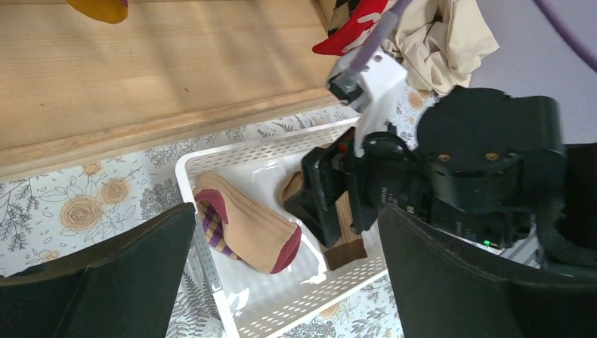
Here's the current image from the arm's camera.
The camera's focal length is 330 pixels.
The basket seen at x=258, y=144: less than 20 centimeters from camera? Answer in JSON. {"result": false}
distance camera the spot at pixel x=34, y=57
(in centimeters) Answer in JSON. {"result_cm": 38.0}
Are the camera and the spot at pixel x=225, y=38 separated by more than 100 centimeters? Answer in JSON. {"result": false}
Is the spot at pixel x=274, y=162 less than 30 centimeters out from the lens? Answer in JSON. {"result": false}
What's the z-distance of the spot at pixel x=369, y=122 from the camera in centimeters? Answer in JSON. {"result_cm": 24.8}
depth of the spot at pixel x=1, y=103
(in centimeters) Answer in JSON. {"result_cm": 35.1}
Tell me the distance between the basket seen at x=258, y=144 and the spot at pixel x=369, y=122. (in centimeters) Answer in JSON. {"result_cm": 18.1}
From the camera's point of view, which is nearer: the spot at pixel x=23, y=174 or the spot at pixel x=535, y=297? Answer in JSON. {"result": "spot at pixel x=535, y=297"}
